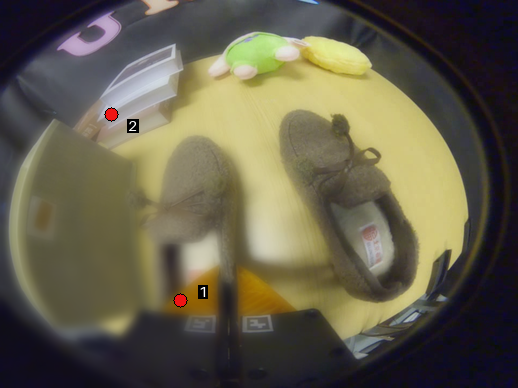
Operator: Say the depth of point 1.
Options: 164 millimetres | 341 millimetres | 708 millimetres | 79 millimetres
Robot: 79 millimetres
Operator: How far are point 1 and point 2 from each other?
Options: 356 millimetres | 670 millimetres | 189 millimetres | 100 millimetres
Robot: 356 millimetres
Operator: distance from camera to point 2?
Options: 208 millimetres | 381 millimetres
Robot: 208 millimetres
